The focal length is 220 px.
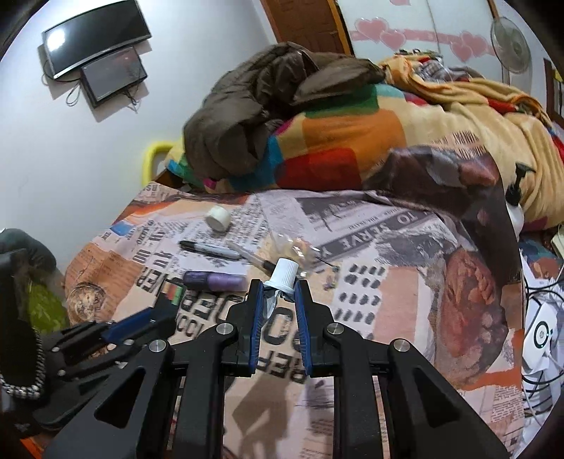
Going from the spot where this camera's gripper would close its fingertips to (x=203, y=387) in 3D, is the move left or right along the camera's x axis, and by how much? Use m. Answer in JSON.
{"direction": "left", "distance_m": 0.021}

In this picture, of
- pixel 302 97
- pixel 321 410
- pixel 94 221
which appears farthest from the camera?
pixel 94 221

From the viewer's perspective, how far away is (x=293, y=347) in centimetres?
18.3

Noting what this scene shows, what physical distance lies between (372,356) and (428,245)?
0.654 ft

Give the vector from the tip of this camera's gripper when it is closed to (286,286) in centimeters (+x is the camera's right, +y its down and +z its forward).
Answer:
(0.5, -0.7, -0.9)

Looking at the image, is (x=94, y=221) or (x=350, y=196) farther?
(x=94, y=221)

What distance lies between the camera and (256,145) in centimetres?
38.8

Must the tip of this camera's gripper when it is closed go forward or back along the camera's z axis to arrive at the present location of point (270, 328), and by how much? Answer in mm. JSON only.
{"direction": "forward", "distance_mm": 75}

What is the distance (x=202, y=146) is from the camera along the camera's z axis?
362 millimetres

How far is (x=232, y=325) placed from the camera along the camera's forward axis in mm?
77

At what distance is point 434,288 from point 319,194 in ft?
0.806

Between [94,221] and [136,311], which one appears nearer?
[136,311]

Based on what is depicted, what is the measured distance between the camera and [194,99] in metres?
1.352

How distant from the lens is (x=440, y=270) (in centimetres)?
17.9

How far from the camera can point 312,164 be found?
382mm

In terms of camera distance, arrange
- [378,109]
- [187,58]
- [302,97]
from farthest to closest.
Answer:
[187,58] → [302,97] → [378,109]

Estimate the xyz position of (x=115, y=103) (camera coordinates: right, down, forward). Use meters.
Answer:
(-0.959, -0.783, 0.862)

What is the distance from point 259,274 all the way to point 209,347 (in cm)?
19.1

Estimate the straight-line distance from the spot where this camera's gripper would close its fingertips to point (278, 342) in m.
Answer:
0.092

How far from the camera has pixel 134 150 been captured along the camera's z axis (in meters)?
1.070

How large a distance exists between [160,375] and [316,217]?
266 millimetres

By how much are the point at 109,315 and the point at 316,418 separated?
372mm

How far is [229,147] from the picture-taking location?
13.57 inches

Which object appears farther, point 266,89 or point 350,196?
point 266,89

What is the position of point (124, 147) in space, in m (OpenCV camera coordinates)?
(-0.912, -0.522, 1.004)

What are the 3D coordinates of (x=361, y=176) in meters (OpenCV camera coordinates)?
(0.146, -0.097, 0.337)

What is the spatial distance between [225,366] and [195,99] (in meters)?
1.785
